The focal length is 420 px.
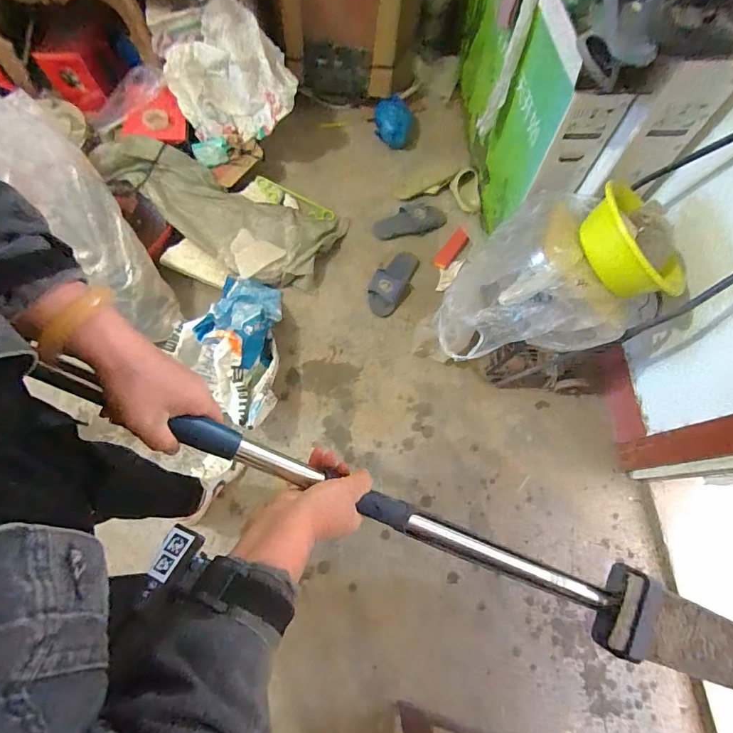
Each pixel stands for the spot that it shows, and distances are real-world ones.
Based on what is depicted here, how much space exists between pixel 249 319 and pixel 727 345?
1214mm

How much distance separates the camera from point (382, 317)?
59.28 inches

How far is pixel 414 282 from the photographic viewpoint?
1528 mm

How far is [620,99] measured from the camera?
858 millimetres

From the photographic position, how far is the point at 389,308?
4.944 ft

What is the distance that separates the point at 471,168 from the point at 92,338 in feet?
5.410

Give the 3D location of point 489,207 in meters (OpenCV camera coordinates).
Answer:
(0.462, -0.596, 1.548)

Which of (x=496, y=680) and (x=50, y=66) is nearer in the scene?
(x=496, y=680)

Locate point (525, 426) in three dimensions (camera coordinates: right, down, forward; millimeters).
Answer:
(527, 197, 1364)

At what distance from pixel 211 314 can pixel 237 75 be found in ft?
3.151

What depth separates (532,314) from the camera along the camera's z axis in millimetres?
966

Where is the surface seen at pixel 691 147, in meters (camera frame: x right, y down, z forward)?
(0.743, -0.500, 0.926)

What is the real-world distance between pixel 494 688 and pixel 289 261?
1.424 metres

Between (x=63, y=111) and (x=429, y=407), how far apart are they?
160.3 centimetres

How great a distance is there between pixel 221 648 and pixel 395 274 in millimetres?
1389

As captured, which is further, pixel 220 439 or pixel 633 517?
pixel 633 517

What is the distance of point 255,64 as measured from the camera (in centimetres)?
149.5

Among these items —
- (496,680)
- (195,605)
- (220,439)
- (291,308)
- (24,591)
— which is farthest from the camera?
(291,308)

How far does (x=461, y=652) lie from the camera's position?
115.0cm

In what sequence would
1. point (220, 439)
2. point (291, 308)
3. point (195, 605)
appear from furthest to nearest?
point (291, 308) → point (220, 439) → point (195, 605)

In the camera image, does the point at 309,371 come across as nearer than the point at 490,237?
No

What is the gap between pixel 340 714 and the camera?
1134mm

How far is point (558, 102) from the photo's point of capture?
119.4 centimetres
